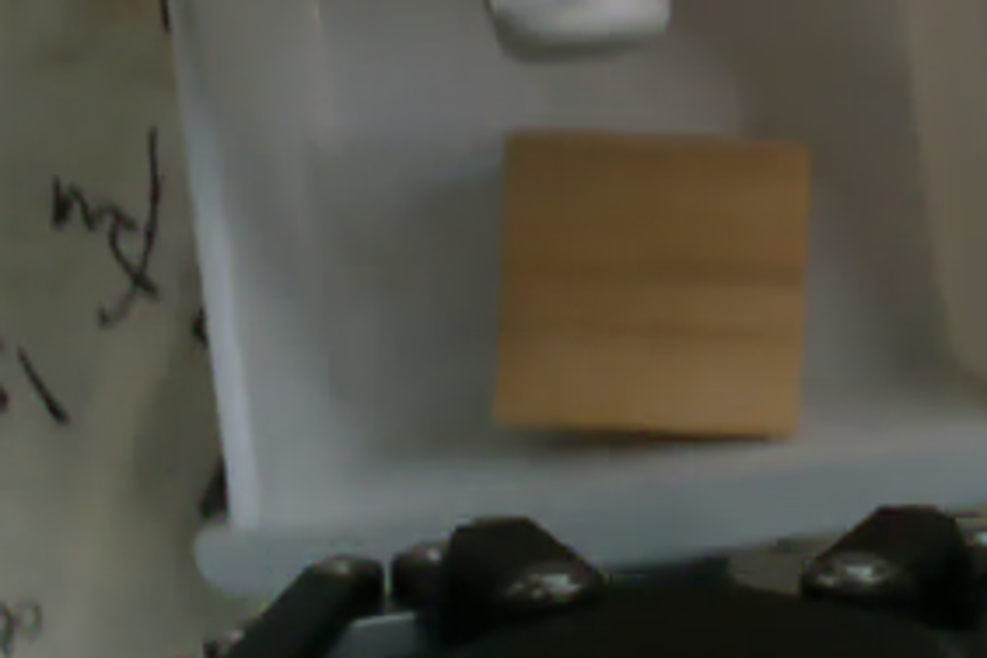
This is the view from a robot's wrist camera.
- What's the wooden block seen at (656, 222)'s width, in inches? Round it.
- 2 inches
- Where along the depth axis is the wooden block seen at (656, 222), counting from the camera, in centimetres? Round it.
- 31 centimetres
